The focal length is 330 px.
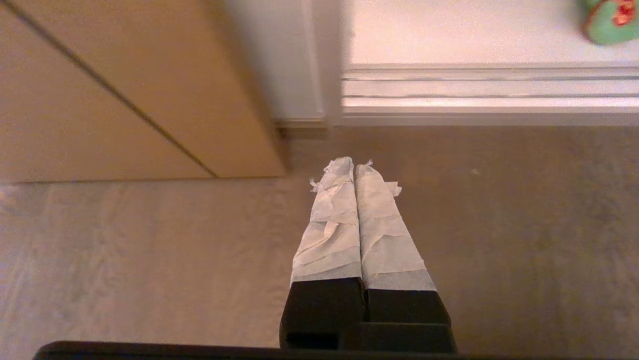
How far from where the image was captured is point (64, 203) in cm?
71.6

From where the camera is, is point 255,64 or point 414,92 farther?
point 414,92

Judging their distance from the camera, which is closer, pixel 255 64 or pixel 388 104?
pixel 255 64

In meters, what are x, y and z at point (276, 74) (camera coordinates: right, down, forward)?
(-0.070, -0.178, 0.527)

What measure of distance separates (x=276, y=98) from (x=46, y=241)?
0.591 metres

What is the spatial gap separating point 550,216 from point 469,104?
0.278 metres

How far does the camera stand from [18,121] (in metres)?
0.450

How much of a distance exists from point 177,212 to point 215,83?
41.6 centimetres

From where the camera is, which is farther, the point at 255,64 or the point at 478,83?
the point at 478,83

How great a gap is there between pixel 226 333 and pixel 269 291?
0.111 meters

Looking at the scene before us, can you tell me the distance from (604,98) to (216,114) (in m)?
0.738

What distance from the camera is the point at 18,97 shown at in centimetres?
39.3

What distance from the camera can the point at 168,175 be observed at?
67.8 centimetres

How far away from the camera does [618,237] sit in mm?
630

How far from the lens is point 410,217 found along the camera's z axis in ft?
2.166

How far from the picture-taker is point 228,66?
1.105ft

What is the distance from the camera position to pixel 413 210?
0.666 m

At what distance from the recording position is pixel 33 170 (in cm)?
64.2

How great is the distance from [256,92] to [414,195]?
400 millimetres

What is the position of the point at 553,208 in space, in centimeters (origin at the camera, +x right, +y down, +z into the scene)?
(47.2, 4.8, 65.2)

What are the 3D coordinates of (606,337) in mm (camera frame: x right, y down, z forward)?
(517, 276, 582)
